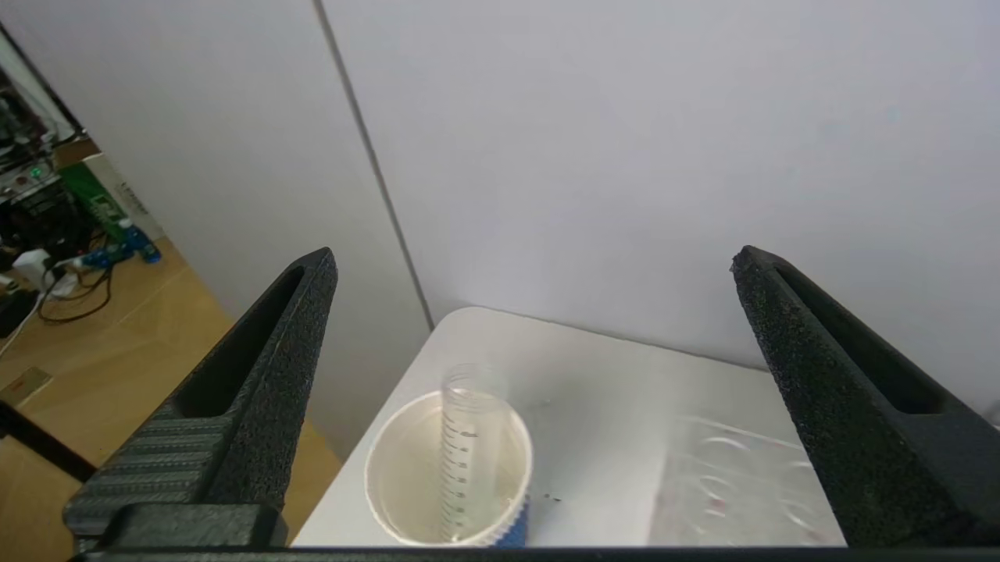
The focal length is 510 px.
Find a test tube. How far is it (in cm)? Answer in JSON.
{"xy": [473, 387], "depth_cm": 27.9}
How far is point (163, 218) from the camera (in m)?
0.65
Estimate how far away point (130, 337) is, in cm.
192.3
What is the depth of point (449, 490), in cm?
23.6
